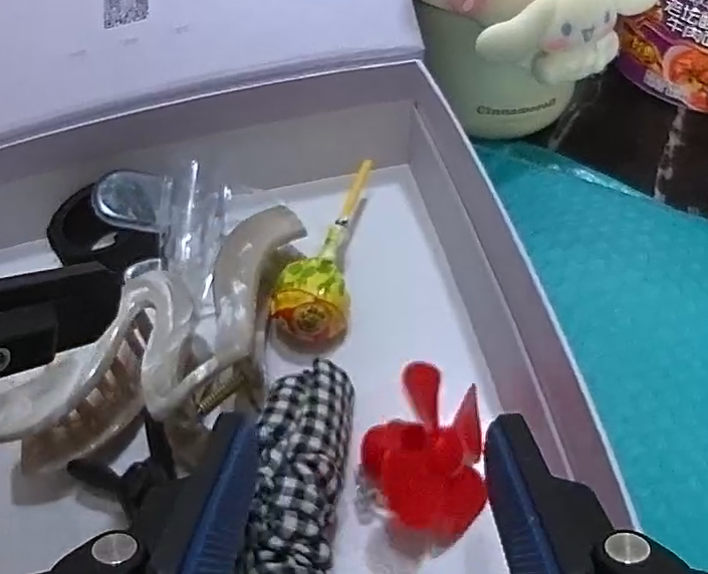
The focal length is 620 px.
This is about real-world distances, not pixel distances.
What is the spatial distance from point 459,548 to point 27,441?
0.138 m

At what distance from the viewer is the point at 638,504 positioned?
0.173 m

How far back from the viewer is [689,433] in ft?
0.603

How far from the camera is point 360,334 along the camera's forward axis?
8.51 inches

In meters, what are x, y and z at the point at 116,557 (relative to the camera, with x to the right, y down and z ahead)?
(-0.031, 0.035, 0.071)

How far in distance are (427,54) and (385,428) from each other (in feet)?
0.504

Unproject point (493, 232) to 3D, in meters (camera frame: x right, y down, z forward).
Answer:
(0.042, -0.016, 0.183)

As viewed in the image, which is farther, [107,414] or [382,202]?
[382,202]

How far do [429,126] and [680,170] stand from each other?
0.477 ft

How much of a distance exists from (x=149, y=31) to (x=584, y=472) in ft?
0.687

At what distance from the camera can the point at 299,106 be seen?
0.747 ft

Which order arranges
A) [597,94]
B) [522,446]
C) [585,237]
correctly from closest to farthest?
[522,446], [585,237], [597,94]

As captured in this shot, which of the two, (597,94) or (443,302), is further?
(597,94)

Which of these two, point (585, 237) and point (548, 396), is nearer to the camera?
point (548, 396)

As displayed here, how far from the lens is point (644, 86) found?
31.0 cm

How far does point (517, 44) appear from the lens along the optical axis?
20.9 centimetres

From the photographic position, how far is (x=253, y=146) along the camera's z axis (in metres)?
0.237

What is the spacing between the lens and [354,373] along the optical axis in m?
0.208

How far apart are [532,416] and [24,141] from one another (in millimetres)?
204

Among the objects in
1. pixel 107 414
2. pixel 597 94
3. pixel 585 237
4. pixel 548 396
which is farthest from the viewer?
pixel 597 94

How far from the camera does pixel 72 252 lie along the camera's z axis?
211mm

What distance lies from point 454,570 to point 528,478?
3.66 inches

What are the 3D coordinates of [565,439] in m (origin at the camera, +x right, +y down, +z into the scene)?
(0.055, 0.040, 0.152)
